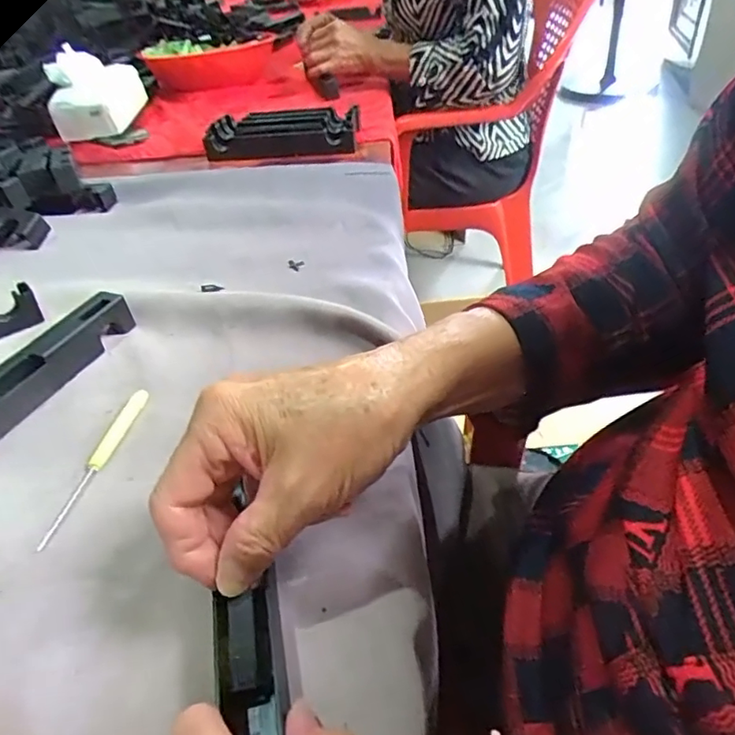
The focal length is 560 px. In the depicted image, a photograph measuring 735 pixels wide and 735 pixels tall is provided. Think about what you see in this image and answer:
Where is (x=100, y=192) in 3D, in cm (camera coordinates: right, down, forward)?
(-29.8, -19.5, 62.6)

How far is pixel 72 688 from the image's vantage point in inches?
9.64

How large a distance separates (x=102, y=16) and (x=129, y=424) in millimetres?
1235

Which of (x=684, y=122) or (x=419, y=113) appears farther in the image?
(x=684, y=122)

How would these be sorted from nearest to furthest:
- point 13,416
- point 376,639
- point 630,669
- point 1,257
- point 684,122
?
point 630,669 < point 376,639 < point 13,416 < point 1,257 < point 684,122

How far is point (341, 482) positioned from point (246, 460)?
0.129 feet

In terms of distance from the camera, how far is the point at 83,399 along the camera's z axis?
0.381 metres

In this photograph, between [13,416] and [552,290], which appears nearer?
[552,290]

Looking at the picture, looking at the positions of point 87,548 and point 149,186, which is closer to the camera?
point 87,548

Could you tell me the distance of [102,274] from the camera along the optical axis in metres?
0.533

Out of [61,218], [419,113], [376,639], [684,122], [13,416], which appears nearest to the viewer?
[376,639]

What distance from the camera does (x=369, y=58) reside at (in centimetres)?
93.8

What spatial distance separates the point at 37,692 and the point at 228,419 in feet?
0.505

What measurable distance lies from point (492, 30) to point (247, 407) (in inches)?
32.24

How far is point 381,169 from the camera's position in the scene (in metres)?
0.660

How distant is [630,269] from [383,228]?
280mm

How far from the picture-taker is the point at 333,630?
0.814ft

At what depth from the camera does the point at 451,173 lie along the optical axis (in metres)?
1.004

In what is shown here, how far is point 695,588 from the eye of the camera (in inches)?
7.54

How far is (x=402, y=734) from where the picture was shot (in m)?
0.219

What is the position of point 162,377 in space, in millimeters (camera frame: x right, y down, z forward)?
(-147, 7, 401)

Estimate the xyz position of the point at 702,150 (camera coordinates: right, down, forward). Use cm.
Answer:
(15.9, -10.3, 26.6)

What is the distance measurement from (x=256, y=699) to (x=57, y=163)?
60.9cm
